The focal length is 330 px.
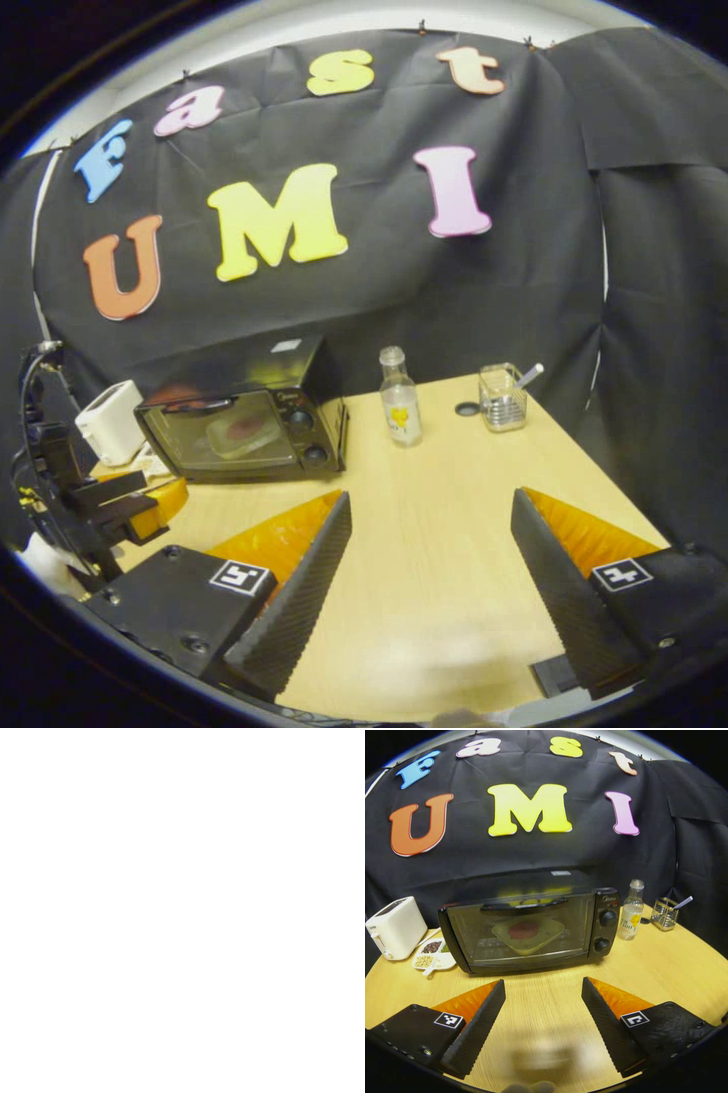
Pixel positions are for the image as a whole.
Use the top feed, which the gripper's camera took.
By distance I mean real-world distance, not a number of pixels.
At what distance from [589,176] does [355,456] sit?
109.1cm

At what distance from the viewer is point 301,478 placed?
522 mm

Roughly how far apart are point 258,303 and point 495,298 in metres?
0.635

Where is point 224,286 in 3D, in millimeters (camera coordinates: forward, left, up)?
(785, 378, 230)

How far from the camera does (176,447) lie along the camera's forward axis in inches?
19.97

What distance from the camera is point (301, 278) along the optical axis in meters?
0.798

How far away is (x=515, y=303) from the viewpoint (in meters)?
0.805

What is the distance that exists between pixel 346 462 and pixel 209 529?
282 mm

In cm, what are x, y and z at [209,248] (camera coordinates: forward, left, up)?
(74.5, 42.7, 34.5)

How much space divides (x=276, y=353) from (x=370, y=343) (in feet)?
1.072

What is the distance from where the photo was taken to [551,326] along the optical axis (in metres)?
0.823

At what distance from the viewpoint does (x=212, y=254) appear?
753mm

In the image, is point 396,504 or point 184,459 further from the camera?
point 184,459

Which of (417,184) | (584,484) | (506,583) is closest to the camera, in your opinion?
(506,583)

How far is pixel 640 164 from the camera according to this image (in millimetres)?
440

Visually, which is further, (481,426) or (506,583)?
(481,426)

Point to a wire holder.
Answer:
(501, 397)

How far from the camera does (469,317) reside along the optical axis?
82.5 cm
